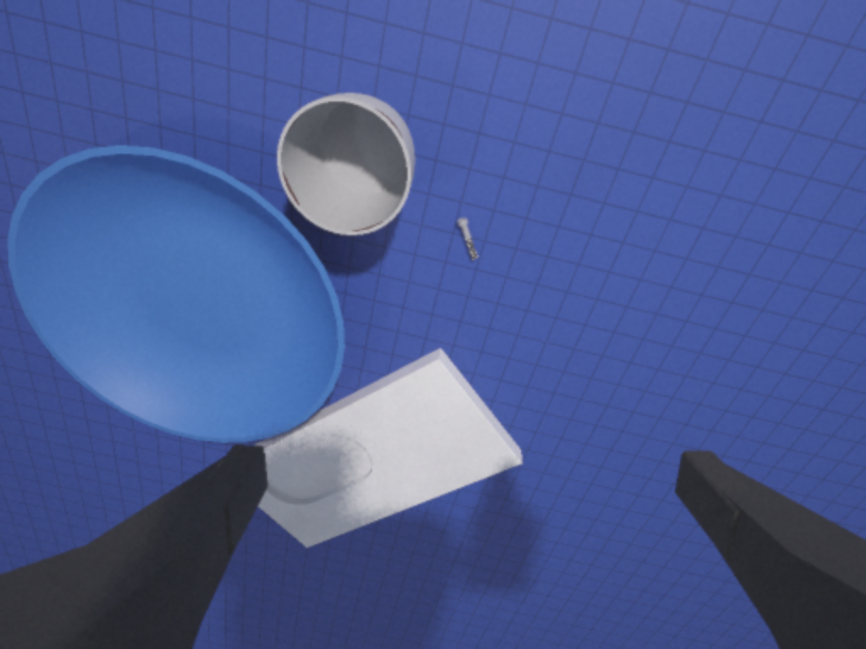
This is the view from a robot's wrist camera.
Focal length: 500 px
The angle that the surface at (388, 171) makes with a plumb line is 90 degrees.
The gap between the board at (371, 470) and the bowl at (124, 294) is 2.1 cm.
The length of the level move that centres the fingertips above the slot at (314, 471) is 16.9 cm.
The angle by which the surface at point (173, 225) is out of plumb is 90 degrees.
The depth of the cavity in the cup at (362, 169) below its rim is 3.4 cm.
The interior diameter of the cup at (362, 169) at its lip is 4.4 cm.
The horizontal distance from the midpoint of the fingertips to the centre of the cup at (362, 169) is 6.5 cm.
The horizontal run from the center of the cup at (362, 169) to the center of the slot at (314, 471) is 19.1 cm.
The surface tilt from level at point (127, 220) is 21 degrees.
